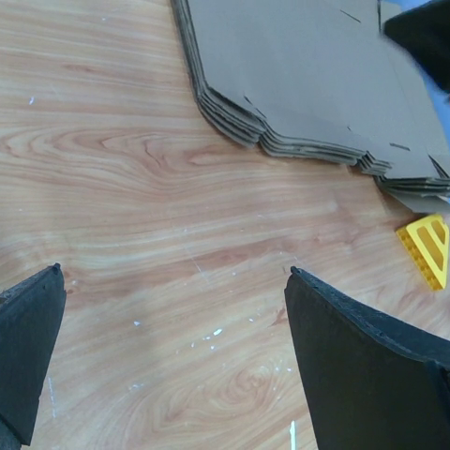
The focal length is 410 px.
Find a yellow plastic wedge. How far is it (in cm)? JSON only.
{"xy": [424, 234], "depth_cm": 54.9}
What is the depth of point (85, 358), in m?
0.25
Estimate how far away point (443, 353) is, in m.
0.08
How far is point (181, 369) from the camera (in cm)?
28.1
